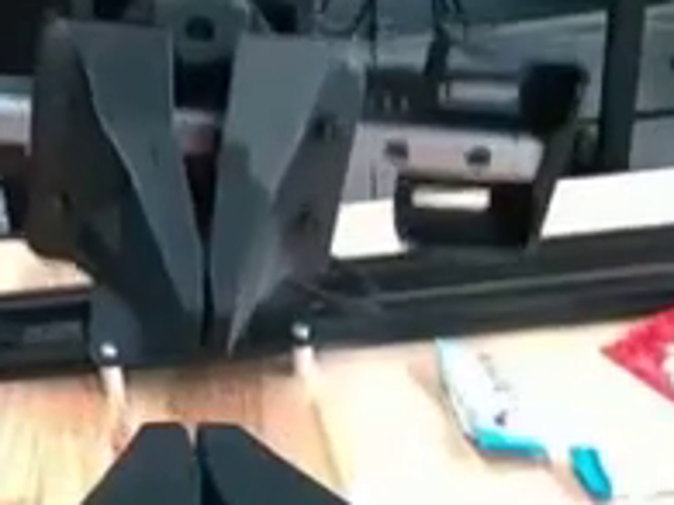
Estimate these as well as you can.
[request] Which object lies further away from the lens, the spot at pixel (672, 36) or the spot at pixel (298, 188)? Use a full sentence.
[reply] Of the spot at pixel (672, 36) and the spot at pixel (298, 188), the one farther from the camera is the spot at pixel (672, 36).
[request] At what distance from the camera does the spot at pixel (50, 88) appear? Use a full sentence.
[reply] The distance from the camera to the spot at pixel (50, 88) is 24.0 cm.
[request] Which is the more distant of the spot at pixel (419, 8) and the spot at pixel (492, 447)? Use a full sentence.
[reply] Comparing the spot at pixel (419, 8) with the spot at pixel (492, 447), the object at greater depth is the spot at pixel (419, 8).
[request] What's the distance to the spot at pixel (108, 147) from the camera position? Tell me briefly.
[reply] The depth of the spot at pixel (108, 147) is 22.9 cm.
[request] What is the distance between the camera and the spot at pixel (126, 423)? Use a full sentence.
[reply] The z-distance from the camera to the spot at pixel (126, 423) is 58.8 cm.
